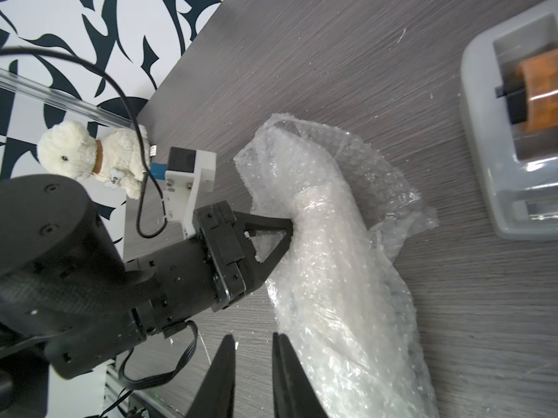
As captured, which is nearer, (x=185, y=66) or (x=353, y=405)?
(x=353, y=405)

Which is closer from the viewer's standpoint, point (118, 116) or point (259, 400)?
point (259, 400)

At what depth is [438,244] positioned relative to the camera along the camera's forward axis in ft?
0.623

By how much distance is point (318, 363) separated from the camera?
159 millimetres

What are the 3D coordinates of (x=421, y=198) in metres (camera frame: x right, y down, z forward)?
(0.113, -0.008, 0.200)

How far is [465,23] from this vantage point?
196mm

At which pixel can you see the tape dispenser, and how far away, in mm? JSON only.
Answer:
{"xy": [530, 144], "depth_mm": 141}

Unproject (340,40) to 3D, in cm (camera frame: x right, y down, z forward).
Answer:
(6.7, -17.5, 26.8)

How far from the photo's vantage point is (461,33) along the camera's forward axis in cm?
19.7

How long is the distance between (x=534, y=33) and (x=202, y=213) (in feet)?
0.704

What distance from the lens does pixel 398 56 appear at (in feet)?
0.739

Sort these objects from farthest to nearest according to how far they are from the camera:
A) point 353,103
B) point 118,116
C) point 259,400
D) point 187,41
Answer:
point 118,116 → point 187,41 → point 259,400 → point 353,103

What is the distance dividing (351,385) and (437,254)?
110 mm

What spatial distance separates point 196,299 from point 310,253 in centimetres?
9.0

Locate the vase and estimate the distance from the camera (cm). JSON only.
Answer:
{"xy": [325, 235], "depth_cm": 18.3}

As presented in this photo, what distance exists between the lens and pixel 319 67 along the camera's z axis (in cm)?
28.4

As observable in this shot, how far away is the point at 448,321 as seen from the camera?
0.594 ft

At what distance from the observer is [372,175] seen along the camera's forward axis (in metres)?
0.220

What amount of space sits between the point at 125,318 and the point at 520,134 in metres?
0.251
